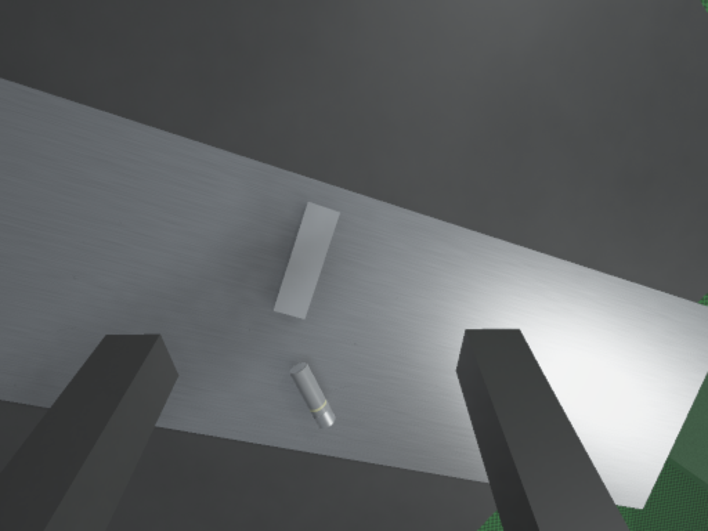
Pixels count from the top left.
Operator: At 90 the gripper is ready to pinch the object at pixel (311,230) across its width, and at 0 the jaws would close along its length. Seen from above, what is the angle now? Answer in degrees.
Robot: 70
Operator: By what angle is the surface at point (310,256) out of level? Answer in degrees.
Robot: 0
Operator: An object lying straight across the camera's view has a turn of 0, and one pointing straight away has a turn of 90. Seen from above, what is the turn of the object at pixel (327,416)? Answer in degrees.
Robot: 66
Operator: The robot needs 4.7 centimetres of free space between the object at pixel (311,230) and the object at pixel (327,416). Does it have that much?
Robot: no
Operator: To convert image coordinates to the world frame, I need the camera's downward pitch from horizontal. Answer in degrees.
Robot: 76
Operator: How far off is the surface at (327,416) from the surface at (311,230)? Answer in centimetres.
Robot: 13.7
